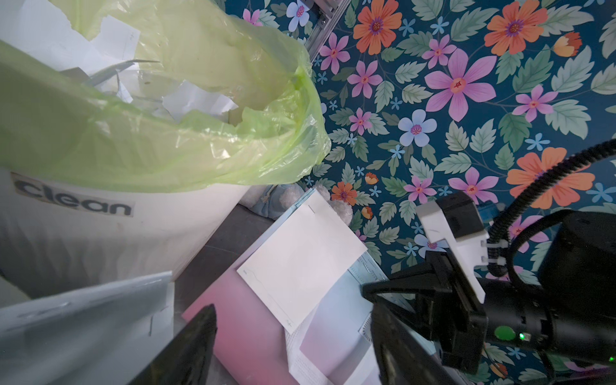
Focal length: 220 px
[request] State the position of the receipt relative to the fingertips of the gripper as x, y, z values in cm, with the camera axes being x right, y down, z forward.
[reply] 0.3, 1.9, 13.4
